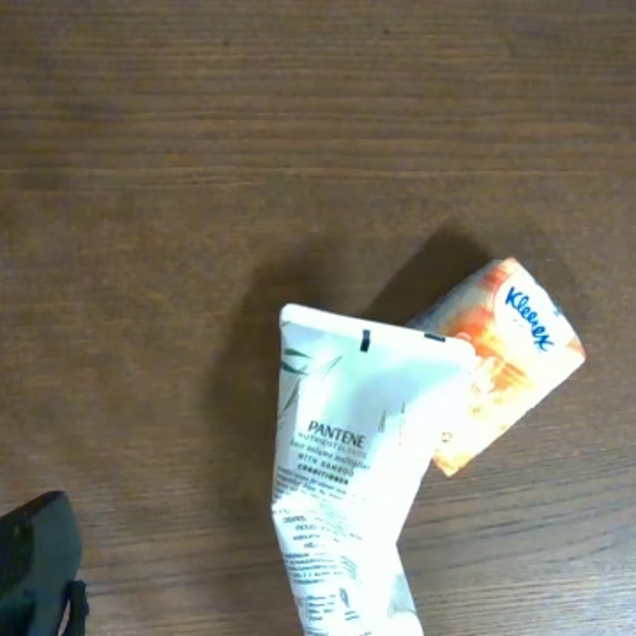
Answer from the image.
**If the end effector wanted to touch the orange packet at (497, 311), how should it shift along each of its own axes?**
Right 2.0 inches, then down 0.8 inches, then forward 5.0 inches.

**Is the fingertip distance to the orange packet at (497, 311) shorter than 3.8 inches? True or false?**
False.

